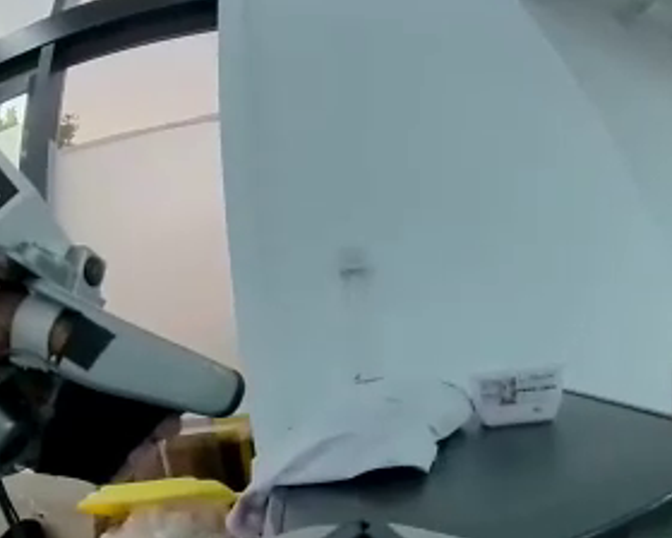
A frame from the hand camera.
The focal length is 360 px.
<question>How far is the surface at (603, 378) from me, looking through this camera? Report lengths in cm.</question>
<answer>109.8 centimetres</answer>
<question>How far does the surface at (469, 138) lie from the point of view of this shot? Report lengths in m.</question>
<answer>1.208 metres</answer>
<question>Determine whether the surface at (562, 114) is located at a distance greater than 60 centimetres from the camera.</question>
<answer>yep</answer>
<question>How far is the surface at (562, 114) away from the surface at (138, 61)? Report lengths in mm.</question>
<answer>1872 millimetres</answer>
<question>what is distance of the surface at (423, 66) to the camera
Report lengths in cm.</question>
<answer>124.4 centimetres</answer>
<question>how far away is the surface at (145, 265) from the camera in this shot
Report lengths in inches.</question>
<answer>56.2 inches</answer>
